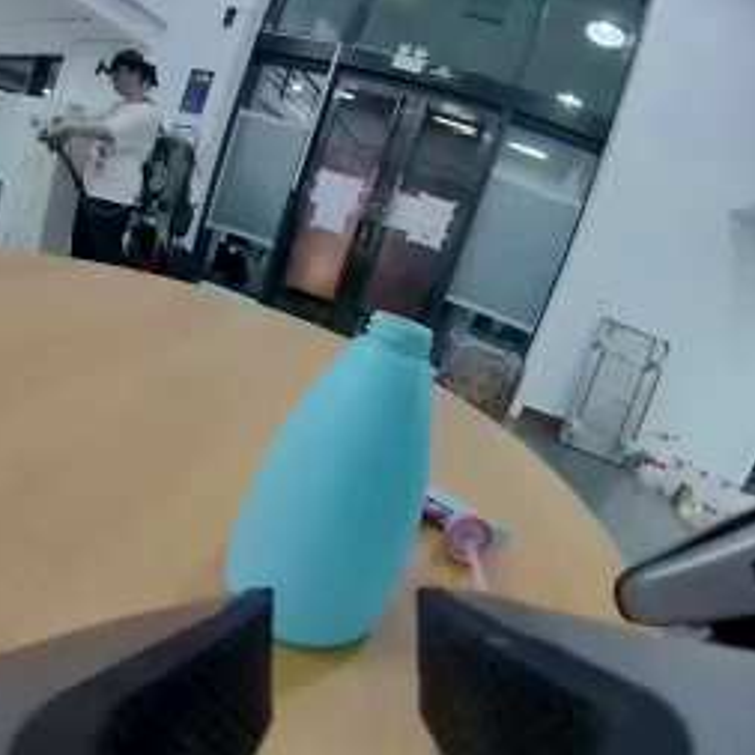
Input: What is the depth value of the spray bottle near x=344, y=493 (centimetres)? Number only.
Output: 19.5
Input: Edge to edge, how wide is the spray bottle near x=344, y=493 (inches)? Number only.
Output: 3.0
